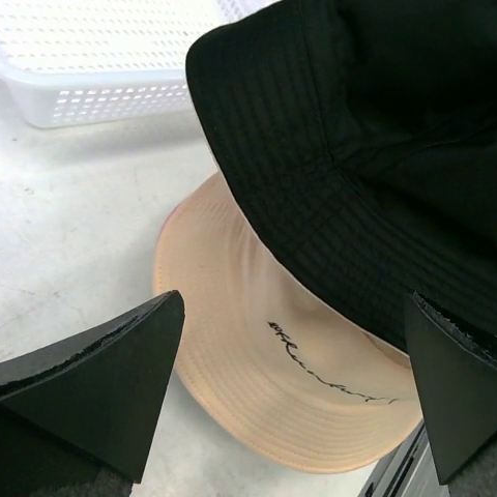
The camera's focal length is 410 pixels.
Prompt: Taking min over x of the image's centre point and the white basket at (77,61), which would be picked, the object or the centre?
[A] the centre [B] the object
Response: [B] the object

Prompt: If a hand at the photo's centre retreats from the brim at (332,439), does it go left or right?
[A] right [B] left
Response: [B] left

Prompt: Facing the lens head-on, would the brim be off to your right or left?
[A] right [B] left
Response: [B] left

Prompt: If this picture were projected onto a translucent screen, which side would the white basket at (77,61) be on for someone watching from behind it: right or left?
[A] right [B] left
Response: [A] right

